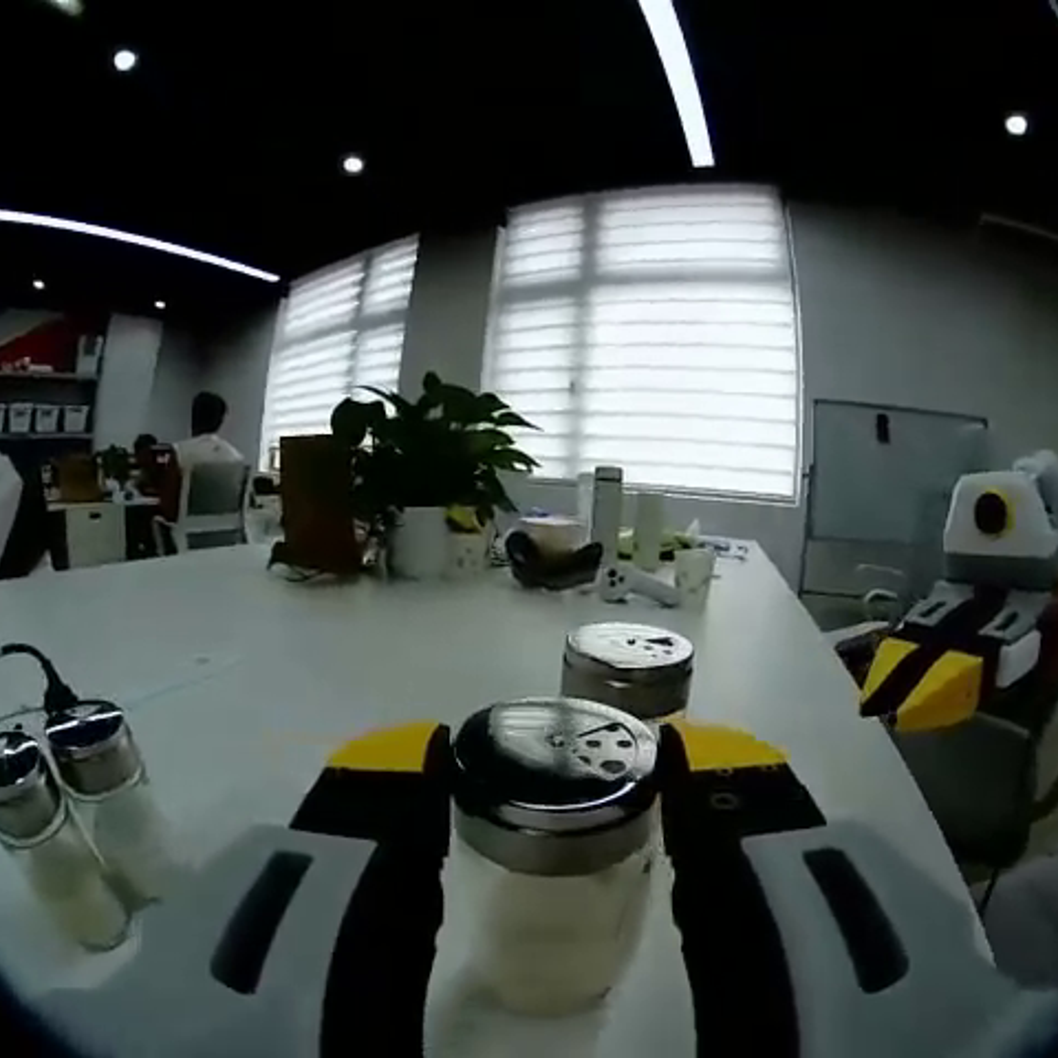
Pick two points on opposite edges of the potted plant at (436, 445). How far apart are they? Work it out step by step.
Real size ≈ 31.3 cm
Opposite edges: (362, 518), (492, 392)
Apparent size = √((492 − 362)² + (518 − 392)²) = 181 px
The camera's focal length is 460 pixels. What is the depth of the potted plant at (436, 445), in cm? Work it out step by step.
Distance = focal length × real size / apparent size = 460 × 31.3 / 181 = 79.5 cm
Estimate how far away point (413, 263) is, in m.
2.799
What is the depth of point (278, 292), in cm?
333.6
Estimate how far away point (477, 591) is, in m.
0.727
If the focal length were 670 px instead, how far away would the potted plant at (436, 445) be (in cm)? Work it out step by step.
Distance = focal length × real size / apparent size = 670 × 31.3 / 181 = 115.9 cm
